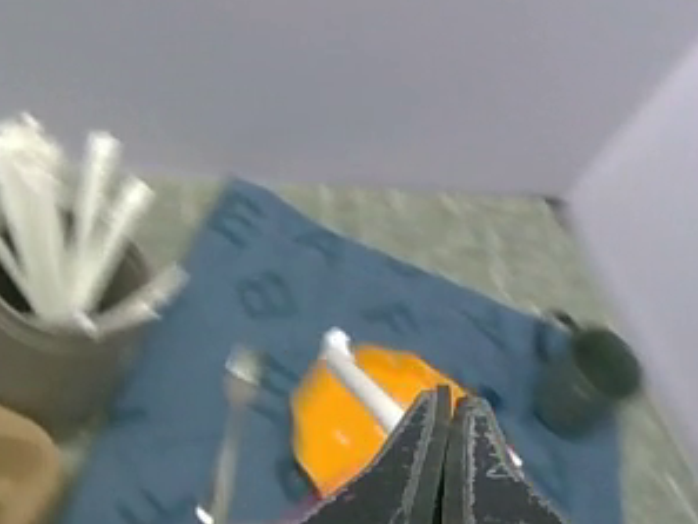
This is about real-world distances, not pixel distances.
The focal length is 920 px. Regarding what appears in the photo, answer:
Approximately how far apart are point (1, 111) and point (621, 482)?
68.2 centimetres

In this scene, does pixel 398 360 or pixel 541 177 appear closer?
pixel 398 360

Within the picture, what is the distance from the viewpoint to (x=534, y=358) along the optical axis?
98.5 cm

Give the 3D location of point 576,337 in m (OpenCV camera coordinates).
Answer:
(0.232, 0.076, 0.915)

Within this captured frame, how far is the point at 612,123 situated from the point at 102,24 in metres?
0.615

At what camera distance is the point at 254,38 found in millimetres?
836

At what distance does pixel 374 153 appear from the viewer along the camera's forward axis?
3.339 ft

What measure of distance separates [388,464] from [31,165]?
1.788 feet

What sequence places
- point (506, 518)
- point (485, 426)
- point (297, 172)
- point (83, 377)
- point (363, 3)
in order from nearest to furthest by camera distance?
1. point (506, 518)
2. point (485, 426)
3. point (83, 377)
4. point (363, 3)
5. point (297, 172)

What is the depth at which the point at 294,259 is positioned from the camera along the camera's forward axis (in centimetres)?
92.8

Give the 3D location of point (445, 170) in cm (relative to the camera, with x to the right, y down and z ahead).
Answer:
(11.5, -10.7, 108.3)

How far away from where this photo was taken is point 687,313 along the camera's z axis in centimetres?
103.9

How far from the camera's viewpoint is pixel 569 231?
1175 mm

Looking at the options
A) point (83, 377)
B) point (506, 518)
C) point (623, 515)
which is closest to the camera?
point (506, 518)

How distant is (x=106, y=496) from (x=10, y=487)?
73 millimetres

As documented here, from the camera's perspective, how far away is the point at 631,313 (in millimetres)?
1116

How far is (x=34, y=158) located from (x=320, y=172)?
17.39 inches

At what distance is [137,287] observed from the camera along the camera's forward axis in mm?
664

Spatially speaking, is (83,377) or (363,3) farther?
(363,3)

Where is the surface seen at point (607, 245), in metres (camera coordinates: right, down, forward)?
(0.332, -0.022, 1.152)

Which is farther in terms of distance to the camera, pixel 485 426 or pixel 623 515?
pixel 623 515

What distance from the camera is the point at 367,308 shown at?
3.047 ft

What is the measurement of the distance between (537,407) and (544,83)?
356 mm
